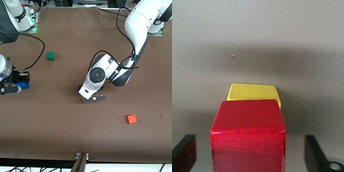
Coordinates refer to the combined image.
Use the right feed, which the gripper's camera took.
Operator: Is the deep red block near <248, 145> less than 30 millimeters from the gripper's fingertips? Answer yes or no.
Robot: No
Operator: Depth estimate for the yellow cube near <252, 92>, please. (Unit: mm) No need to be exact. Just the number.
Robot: 193
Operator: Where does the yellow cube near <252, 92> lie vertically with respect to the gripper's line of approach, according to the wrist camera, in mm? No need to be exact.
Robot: up by 34
